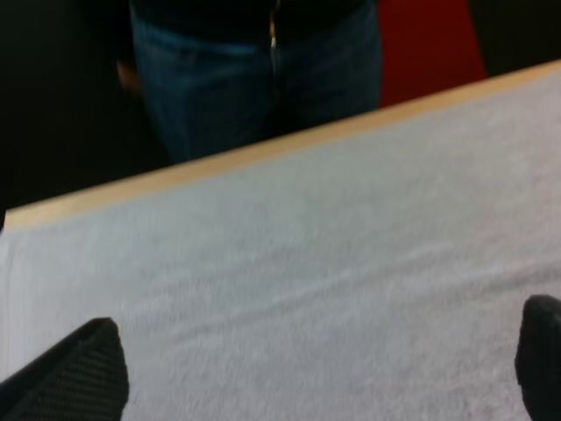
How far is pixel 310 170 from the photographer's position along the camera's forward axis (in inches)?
23.32

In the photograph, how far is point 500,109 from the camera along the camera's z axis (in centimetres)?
62.8

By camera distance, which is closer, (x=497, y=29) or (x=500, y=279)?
(x=500, y=279)

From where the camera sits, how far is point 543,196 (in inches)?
19.45

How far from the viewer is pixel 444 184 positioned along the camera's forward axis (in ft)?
1.73

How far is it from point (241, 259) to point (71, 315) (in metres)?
0.16

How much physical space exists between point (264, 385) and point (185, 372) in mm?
67

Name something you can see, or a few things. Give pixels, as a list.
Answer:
- counter (219,161)

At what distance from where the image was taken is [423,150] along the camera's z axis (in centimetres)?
58.7

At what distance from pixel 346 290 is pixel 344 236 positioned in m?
0.06

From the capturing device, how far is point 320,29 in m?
0.72

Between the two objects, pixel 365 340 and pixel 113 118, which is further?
pixel 113 118

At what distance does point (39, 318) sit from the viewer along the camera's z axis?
0.49 metres

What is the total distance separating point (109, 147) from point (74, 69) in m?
0.15

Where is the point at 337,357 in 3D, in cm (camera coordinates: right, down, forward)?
(3.5, 10.6, 41.4)

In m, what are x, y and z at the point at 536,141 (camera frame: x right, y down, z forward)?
(0.257, -0.083, 0.567)

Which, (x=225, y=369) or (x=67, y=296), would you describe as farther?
(x=67, y=296)

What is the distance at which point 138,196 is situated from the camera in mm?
610
